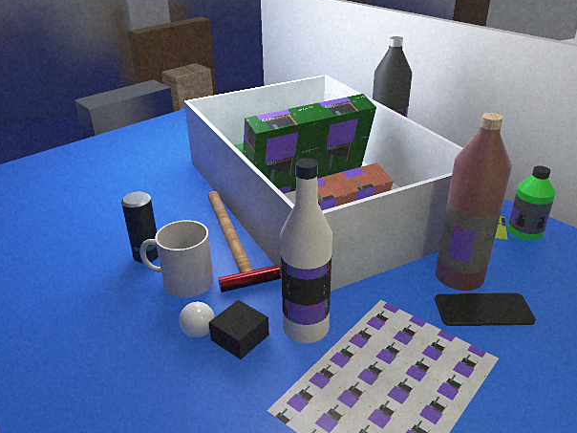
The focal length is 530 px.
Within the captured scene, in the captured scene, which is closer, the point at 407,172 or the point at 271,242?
the point at 271,242

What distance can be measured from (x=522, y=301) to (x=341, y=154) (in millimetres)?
516

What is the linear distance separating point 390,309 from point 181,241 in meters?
0.395

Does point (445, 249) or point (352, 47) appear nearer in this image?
point (445, 249)

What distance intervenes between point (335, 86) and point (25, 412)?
1.023 meters

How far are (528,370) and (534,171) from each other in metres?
0.408

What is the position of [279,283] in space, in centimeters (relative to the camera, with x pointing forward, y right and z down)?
(96.8, -1.7, 12.2)

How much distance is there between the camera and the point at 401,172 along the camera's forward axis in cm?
123.2

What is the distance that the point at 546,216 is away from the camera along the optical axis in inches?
41.26

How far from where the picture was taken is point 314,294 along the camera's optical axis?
791mm

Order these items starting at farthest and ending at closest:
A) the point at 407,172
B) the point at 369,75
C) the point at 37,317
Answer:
1. the point at 369,75
2. the point at 407,172
3. the point at 37,317

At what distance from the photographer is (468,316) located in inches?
34.56

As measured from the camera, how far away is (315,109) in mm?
1148

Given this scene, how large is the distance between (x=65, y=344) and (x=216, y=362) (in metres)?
0.250

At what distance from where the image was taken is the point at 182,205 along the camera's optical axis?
120.1cm

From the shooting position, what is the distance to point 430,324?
87.5 cm

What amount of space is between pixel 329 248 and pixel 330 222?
0.354 feet

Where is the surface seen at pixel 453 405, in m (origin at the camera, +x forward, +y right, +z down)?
(0.741, 0.230, 0.264)

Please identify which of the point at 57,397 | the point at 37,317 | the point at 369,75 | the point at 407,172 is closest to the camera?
the point at 57,397

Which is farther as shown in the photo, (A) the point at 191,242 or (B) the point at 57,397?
(A) the point at 191,242

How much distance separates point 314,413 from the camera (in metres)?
0.733

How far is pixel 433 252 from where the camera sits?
1037mm

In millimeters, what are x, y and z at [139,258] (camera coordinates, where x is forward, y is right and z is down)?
(1013, -285, 80)
